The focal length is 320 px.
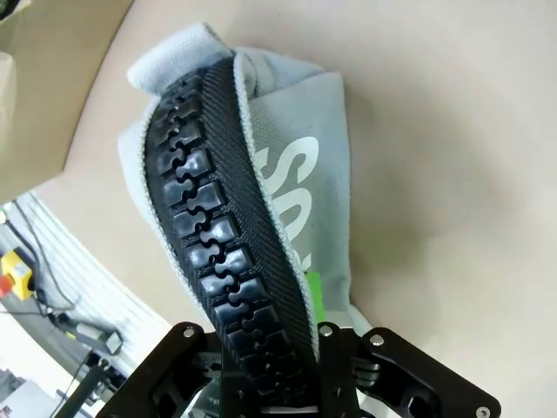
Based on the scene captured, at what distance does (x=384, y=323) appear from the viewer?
0.580ft

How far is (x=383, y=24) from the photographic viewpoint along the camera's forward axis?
0.365 feet

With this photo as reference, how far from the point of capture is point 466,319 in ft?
0.53

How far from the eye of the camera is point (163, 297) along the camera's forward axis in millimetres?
217

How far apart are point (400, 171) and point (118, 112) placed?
0.507 ft

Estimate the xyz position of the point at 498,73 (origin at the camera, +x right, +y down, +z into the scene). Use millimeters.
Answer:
(97, -63, 105)

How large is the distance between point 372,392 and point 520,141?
12.7cm

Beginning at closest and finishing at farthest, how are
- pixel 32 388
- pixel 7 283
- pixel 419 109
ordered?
pixel 419 109 < pixel 7 283 < pixel 32 388

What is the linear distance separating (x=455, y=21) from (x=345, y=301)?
15.2cm

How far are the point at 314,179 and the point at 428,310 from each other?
0.10 m

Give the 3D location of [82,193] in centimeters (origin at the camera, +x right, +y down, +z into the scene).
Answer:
(-13.9, -1.6, 19.6)

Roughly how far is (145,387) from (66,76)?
15.0 centimetres

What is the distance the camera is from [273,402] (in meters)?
0.09

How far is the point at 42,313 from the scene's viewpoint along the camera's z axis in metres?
0.55

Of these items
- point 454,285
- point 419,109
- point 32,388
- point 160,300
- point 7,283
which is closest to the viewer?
point 419,109

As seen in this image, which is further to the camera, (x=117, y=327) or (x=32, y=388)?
(x=32, y=388)

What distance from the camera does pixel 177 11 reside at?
12.8 cm

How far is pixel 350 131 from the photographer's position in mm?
136

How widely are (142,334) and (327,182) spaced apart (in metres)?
0.48

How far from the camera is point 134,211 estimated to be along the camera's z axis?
188 millimetres

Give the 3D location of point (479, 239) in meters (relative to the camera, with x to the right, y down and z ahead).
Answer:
(0.104, 0.012, 0.140)

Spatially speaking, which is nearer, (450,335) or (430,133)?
(430,133)
